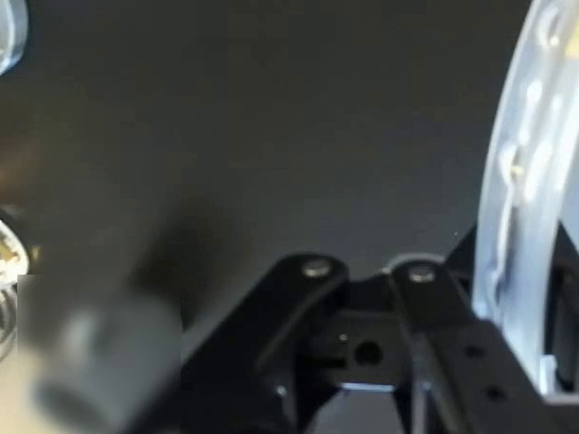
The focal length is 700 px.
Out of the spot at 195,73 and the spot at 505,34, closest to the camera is the spot at 505,34.
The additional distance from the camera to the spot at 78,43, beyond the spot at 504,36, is 12.6 centimetres.
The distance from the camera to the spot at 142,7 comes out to 42.4 centimetres.
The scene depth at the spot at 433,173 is 40.7 centimetres.
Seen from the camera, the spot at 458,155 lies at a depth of 39.2 centimetres.
